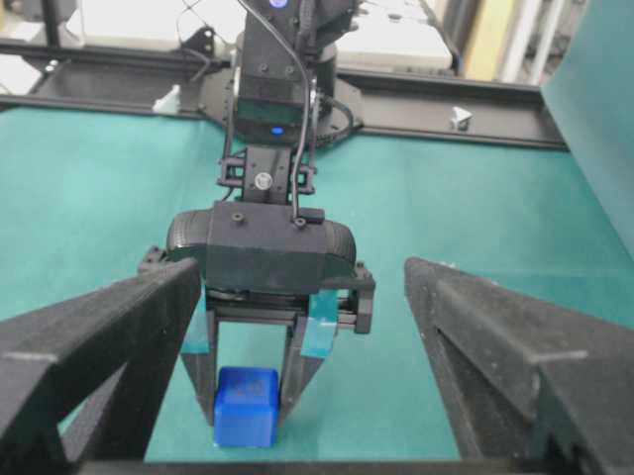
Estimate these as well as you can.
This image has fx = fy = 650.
Q: Check whether the width of the blue block at <245, 406> is under 0.016 m.
A: No.
Q: which one is more distant the blue block at <245, 406> or the black frame rail at <426, 100>
A: black frame rail
